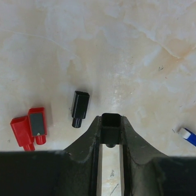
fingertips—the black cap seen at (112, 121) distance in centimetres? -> 1.3 centimetres
